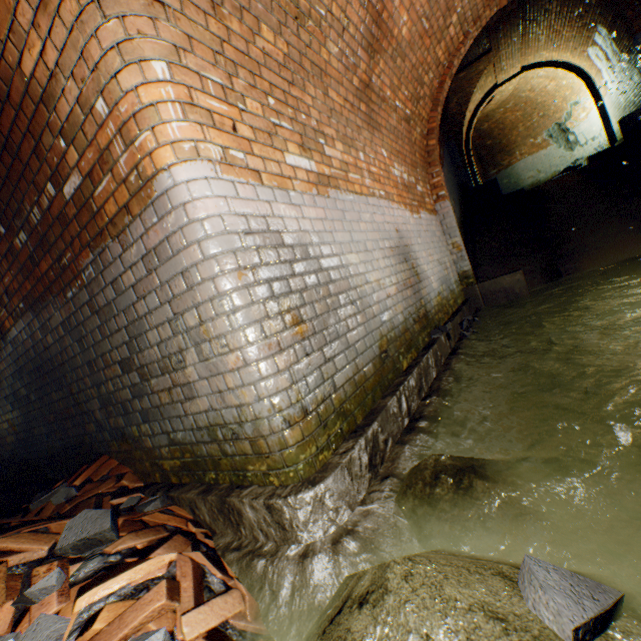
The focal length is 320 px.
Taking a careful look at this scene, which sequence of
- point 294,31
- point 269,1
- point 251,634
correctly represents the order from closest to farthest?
point 251,634 → point 269,1 → point 294,31

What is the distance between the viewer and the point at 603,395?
6.33 feet

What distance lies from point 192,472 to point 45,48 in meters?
2.44

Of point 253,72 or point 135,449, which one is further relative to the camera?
point 135,449

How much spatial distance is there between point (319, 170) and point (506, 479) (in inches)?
91.4

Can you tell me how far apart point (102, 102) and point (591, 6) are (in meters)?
13.0

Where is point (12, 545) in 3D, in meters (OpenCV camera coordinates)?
(-1.45, 1.06, 1.50)

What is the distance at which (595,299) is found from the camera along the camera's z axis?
5012 mm

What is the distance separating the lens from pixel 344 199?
273cm

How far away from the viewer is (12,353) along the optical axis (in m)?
3.37

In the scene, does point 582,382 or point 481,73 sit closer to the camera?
point 582,382

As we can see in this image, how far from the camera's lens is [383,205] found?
3500 millimetres

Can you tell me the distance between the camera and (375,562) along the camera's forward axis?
1.35 m

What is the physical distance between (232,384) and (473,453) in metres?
1.54

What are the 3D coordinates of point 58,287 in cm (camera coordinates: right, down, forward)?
(-196, -24, 240)

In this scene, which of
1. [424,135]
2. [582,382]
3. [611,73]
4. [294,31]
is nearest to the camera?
[294,31]

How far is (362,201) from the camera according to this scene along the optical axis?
3.04 meters

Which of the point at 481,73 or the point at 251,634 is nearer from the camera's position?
the point at 251,634

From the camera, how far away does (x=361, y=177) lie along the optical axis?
3150 mm

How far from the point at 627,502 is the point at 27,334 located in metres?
4.40

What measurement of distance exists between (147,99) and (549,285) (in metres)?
6.36

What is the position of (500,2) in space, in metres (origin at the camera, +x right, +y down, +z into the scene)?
(2.67, -4.72, 4.76)

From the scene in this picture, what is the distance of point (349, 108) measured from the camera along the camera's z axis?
315cm
